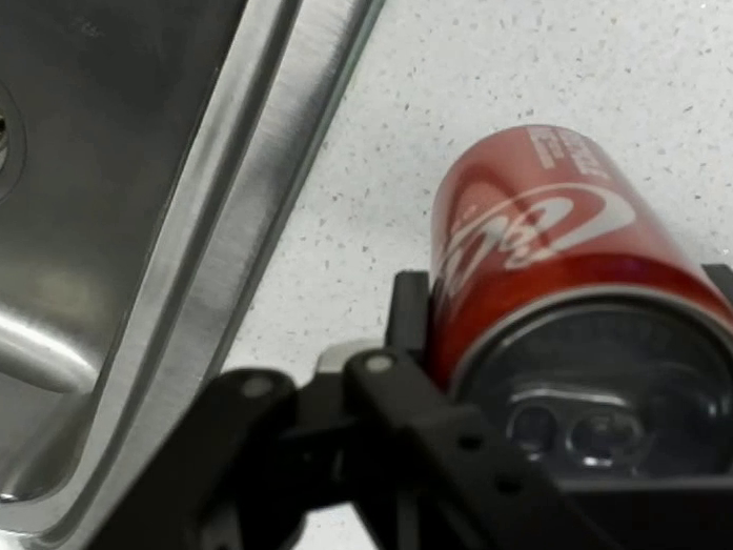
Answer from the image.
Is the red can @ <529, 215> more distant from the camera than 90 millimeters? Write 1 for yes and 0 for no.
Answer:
1
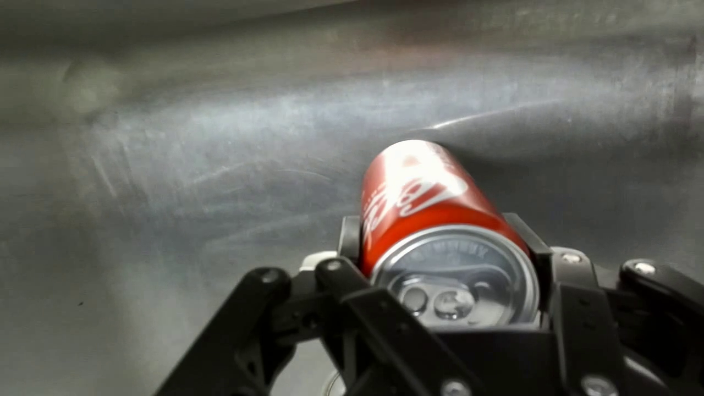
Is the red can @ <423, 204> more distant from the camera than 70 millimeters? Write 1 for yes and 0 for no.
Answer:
1
